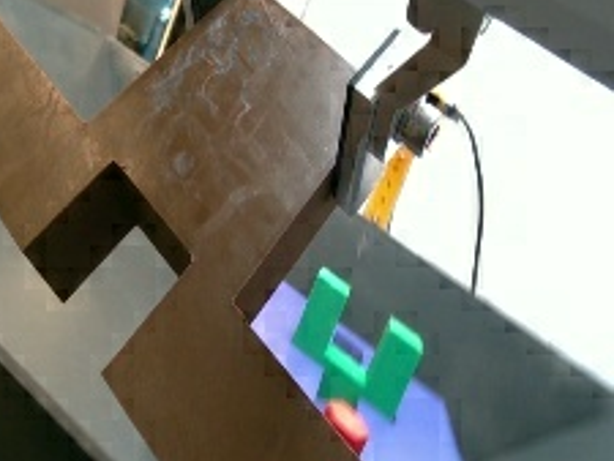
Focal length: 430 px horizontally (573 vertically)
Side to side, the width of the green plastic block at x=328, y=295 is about 2.8 cm.
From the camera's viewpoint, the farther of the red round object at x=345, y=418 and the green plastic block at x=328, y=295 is the green plastic block.
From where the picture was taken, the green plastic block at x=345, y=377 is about 37.8 cm away.
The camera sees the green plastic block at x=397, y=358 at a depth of 36.5 cm.
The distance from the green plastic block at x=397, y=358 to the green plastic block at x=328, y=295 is 7.0 cm.
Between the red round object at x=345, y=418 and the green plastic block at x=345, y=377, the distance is 17.2 cm.
